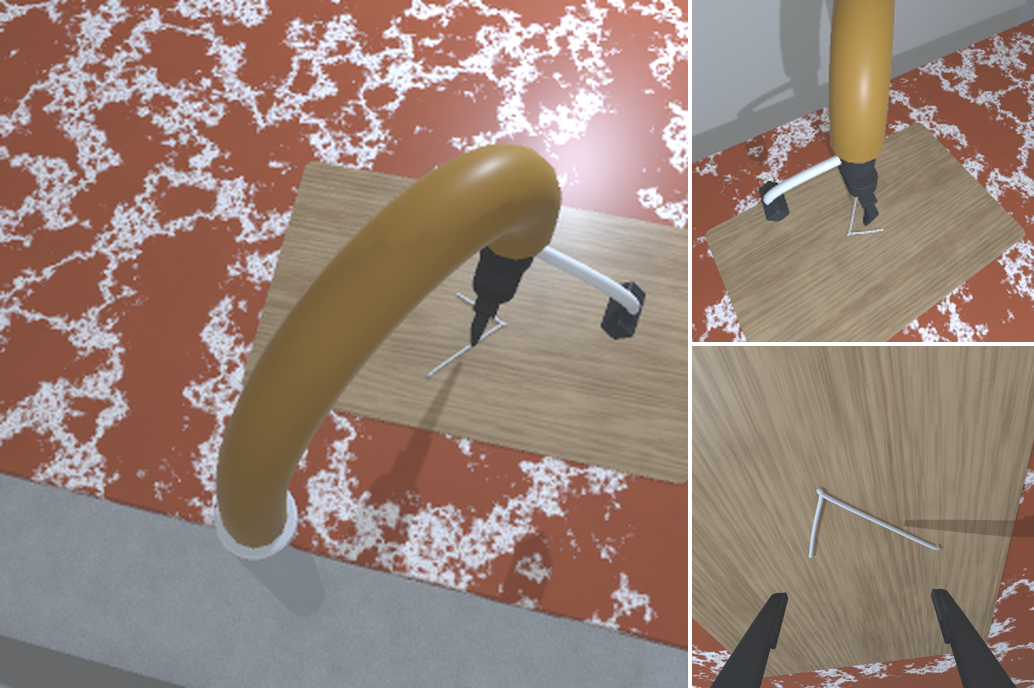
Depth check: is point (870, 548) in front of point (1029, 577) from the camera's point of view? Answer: yes
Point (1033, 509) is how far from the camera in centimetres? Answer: ~20.1 cm
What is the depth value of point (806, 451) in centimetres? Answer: ~16.3 cm
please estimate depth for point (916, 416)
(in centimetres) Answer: ~15.2 cm
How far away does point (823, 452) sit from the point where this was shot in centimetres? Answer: ~16.4 cm
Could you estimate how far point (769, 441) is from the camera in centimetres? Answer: ~15.8 cm
